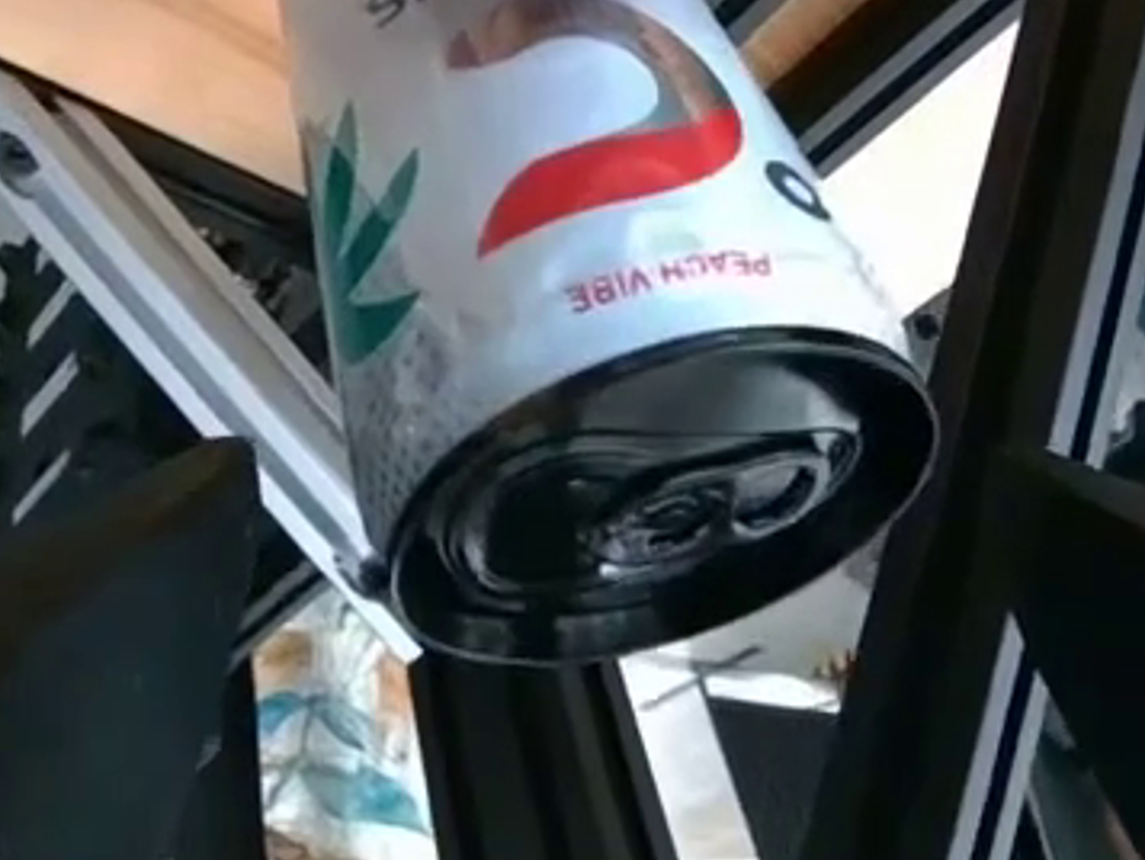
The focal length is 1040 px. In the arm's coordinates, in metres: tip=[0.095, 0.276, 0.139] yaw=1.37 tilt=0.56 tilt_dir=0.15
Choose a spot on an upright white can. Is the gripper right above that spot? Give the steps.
Upright white can: pixel (578, 271)
Spot straight below the gripper: (648, 479)
Error right in the picture ≈ -0.007 m
Error up in the picture ≈ 0.029 m
Picture right, in the arm's axes = (cos(yaw), sin(yaw)) = (cos(1.37), sin(1.37)) = (0.199, 0.980)
Picture up, in the arm's axes = (-sin(yaw), cos(yaw)) = (-0.980, 0.199)
Move = error right * picture right + error up * picture up = -0.007 * (0.199, 0.980) + 0.029 * (-0.980, 0.199) = (-0.030, -0.001) m
Goal = tip + move = (0.095, 0.276) + (-0.030, -0.001) = (0.065, 0.275) m
Length of the move = sqrt((-0.030)^2 + (-0.001)^2) = 0.030 m
Lined up (within 0.02 m)? 0.030 >= 0.02, so no
